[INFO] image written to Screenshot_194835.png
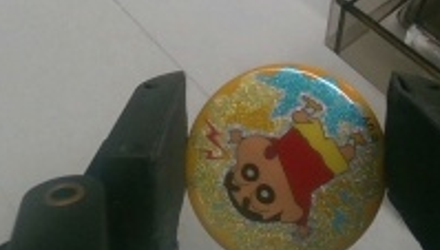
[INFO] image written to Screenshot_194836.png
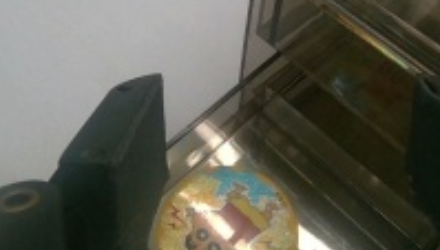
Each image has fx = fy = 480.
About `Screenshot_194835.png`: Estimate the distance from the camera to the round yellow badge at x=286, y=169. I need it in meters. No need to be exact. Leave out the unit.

0.08

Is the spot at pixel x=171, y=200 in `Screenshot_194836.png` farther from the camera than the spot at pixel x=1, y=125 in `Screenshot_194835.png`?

No.

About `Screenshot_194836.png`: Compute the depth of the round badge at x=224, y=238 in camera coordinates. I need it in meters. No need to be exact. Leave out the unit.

0.15

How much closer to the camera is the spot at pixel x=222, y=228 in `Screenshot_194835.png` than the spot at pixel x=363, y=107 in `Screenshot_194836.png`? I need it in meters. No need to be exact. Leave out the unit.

0.05

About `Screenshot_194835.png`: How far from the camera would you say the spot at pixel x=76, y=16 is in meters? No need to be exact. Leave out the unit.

0.25

